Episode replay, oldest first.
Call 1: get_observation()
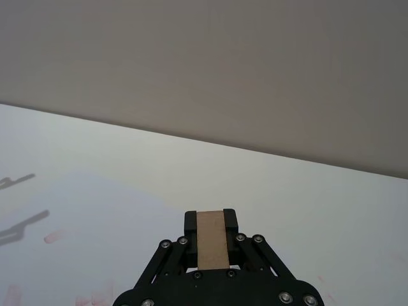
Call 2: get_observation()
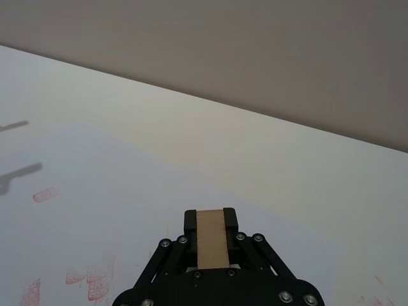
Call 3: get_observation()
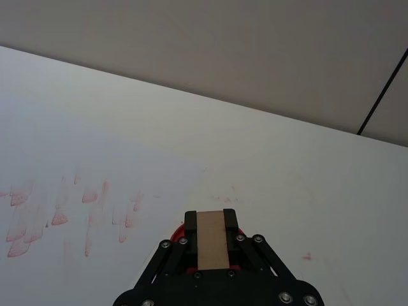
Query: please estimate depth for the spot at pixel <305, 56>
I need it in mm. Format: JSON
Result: {"answer_mm": 345}
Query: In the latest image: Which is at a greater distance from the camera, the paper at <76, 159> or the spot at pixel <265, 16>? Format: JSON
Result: {"answer": "spot at pixel <265, 16>"}
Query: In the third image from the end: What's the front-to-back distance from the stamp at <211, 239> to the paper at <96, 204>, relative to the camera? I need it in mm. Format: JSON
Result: {"answer_mm": 157}
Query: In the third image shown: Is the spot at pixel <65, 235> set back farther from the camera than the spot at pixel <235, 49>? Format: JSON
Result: {"answer": false}
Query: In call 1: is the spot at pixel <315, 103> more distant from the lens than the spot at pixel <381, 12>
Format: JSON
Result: {"answer": true}
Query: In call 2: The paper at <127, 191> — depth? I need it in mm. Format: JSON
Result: {"answer_mm": 232}
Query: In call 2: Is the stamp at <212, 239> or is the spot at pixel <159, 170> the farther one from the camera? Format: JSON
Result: {"answer": "spot at pixel <159, 170>"}
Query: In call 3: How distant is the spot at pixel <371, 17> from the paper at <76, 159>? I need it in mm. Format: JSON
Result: {"answer_mm": 377}
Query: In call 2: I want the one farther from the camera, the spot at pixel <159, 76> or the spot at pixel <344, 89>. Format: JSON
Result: {"answer": "spot at pixel <159, 76>"}
